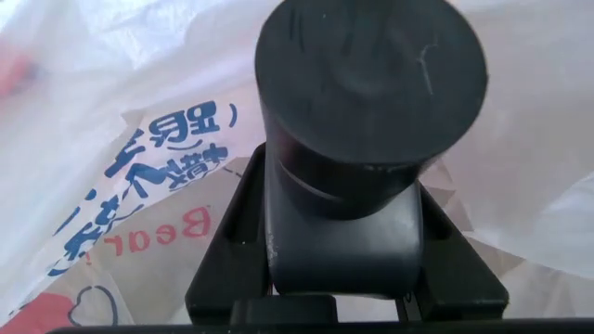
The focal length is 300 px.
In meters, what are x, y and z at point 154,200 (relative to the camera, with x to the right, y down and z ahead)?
(-0.075, 0.018, 0.160)

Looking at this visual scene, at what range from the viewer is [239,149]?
0.17m

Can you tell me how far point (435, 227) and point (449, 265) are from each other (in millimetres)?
14

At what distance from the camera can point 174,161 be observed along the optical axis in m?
0.15

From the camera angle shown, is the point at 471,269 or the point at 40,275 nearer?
the point at 471,269

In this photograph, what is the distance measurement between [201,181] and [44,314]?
99 millimetres

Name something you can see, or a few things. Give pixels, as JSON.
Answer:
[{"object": "bottle", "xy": [371, 83]}]

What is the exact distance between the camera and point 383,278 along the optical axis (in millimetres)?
75

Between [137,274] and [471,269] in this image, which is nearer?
[471,269]

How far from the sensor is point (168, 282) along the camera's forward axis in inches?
6.17

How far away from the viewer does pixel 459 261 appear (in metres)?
0.08

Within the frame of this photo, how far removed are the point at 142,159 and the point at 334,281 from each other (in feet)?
0.37

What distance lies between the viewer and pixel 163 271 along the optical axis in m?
0.16

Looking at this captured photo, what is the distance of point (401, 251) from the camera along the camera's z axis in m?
0.07

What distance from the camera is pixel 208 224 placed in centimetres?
16.8

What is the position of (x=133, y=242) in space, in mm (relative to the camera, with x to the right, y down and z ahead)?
(-87, 41, 160)

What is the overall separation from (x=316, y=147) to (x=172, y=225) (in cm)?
14.3

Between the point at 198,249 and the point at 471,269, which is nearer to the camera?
the point at 471,269
